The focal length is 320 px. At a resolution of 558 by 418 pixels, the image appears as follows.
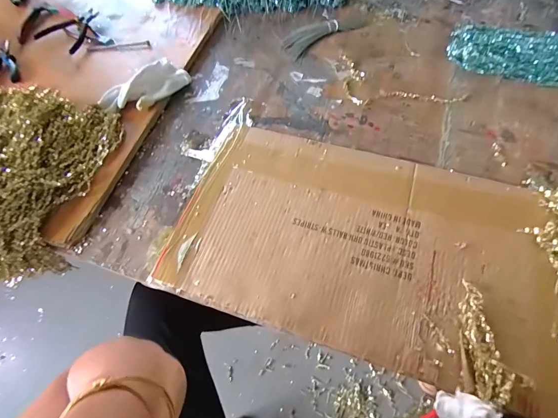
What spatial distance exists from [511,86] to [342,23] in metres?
0.34

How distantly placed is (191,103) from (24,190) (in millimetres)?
302

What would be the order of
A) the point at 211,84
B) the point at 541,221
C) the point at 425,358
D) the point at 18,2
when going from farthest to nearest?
the point at 18,2 > the point at 211,84 > the point at 541,221 > the point at 425,358

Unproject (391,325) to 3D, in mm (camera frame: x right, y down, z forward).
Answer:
(137, 143, 390)

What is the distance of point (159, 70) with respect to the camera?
59.7 cm

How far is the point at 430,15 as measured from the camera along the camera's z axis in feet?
2.17

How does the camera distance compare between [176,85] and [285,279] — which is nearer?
[285,279]

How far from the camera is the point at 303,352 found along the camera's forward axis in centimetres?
91.3

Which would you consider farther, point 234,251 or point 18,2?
point 18,2

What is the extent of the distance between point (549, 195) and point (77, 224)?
2.243 ft

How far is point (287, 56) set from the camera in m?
0.63

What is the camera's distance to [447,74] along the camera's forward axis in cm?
57.6

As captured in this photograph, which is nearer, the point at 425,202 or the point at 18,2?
the point at 425,202

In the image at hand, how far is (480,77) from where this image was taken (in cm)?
56.4

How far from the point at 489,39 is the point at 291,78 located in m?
0.38

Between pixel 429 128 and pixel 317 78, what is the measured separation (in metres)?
0.22

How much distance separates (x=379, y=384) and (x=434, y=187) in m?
0.64

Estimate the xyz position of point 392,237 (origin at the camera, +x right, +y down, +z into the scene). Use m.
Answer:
(0.157, 0.039, 0.438)

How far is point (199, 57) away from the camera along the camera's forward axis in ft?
2.13

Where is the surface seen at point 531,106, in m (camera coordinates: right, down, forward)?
(0.425, -0.174, 0.530)

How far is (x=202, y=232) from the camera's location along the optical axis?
1.519ft

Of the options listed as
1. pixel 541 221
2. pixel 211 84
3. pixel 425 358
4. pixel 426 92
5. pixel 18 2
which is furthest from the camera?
pixel 18 2

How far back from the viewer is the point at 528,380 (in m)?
0.35
